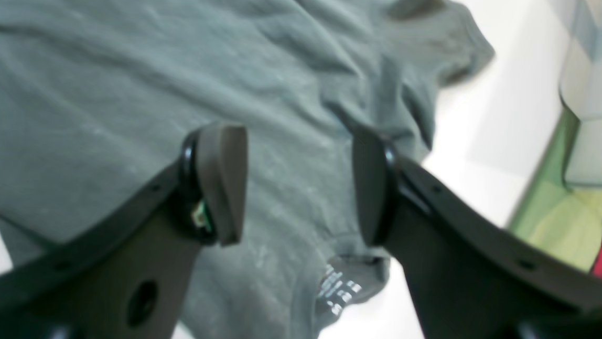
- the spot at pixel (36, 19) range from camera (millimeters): 189
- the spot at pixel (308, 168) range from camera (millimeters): 271
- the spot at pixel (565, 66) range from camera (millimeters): 423
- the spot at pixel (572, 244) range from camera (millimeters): 406
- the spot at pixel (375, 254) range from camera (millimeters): 291
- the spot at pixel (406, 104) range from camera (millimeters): 292
